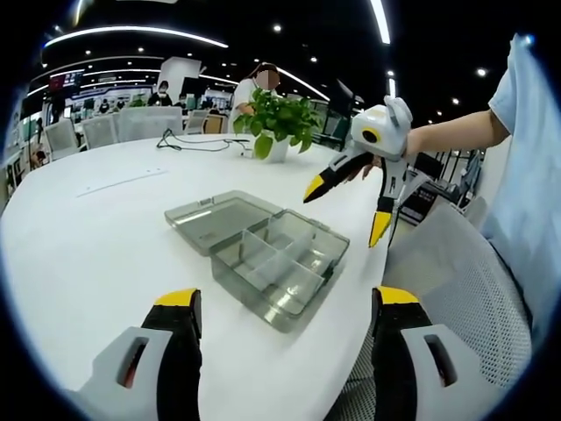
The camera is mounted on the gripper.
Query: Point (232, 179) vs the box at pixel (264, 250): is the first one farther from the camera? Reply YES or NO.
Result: YES
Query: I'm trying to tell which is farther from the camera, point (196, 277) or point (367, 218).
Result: point (367, 218)
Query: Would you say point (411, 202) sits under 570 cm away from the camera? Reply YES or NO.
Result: YES
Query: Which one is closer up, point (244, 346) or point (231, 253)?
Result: point (244, 346)
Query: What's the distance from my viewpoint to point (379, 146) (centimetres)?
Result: 21.3
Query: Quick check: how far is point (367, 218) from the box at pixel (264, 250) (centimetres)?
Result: 35.3
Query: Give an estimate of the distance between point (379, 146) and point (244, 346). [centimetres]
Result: 27.9
